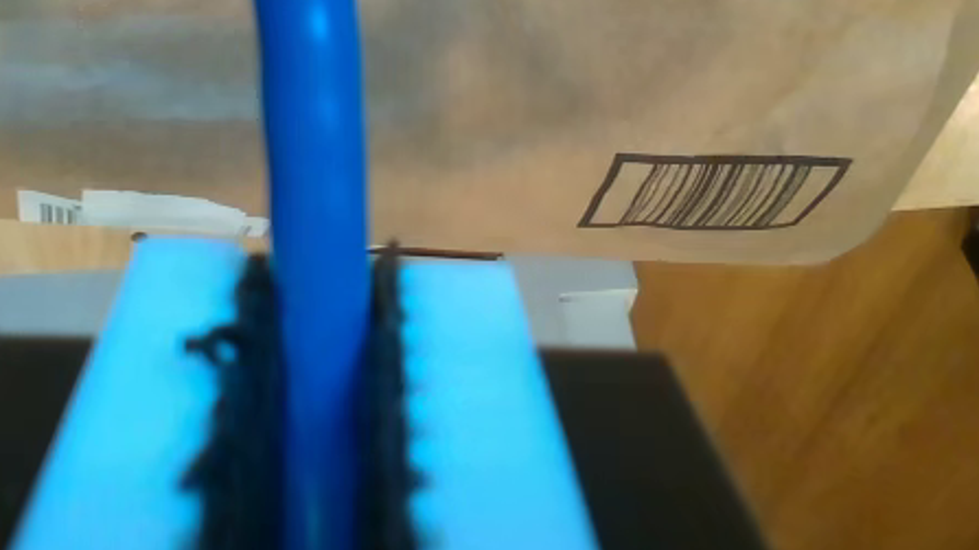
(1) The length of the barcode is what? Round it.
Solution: Approx. 3 in
